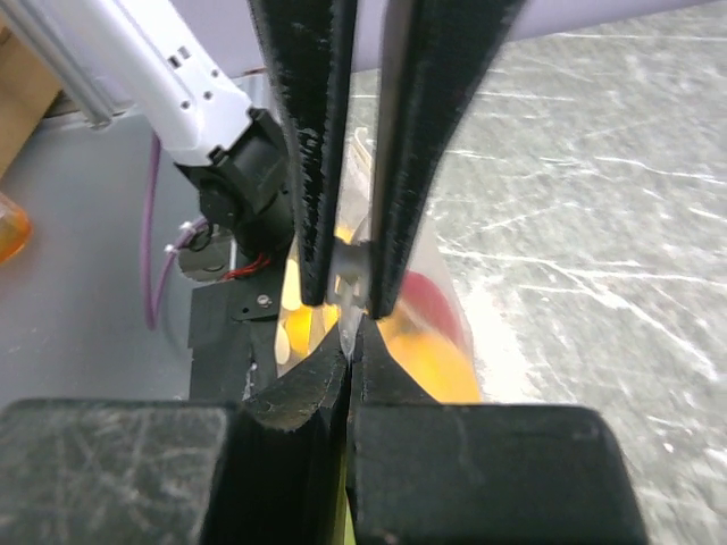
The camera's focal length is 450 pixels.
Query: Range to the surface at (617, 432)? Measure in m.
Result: 0.336
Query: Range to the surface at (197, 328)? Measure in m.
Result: 0.432
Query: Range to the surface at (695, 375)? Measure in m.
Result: 0.348
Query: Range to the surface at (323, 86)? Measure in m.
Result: 0.066
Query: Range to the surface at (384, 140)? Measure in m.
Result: 0.075
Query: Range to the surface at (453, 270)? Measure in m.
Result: 0.429
